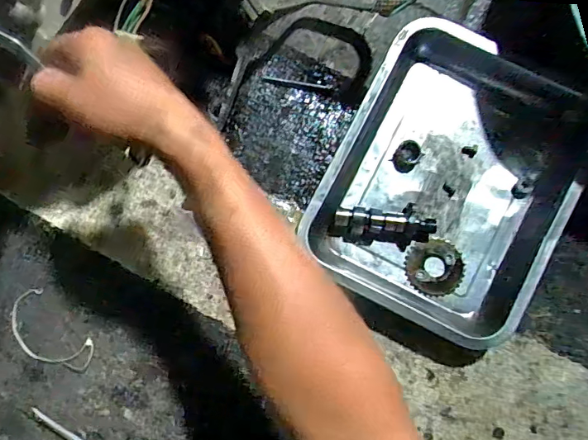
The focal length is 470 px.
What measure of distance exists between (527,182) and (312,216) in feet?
0.785

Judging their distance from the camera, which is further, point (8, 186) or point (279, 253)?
point (8, 186)

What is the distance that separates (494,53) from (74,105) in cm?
41.7

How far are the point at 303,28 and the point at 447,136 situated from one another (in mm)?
209

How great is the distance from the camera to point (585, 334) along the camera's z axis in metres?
0.495

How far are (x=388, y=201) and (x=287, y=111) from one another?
0.157m

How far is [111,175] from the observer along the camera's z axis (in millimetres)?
548

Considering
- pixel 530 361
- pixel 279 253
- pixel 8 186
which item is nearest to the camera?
pixel 279 253

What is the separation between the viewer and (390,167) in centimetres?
53.0

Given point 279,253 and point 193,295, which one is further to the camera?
point 193,295

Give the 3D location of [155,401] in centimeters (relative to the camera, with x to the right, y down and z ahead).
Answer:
(-15.8, 20.6, 53.3)

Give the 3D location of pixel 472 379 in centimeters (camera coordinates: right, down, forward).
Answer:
(18.8, 16.8, 49.9)

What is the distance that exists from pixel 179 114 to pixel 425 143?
12.45 inches

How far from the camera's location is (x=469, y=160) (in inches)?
20.86

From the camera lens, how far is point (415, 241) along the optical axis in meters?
0.520

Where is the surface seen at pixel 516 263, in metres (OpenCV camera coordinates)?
(0.232, 0.046, 0.495)

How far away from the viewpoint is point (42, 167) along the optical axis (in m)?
0.556

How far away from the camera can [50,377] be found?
542 millimetres

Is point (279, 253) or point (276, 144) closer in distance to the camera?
point (279, 253)

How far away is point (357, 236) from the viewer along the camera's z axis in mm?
514

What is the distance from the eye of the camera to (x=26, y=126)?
55.9 centimetres

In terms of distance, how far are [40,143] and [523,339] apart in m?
0.589

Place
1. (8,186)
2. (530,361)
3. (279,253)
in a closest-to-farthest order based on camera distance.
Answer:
(279,253)
(530,361)
(8,186)
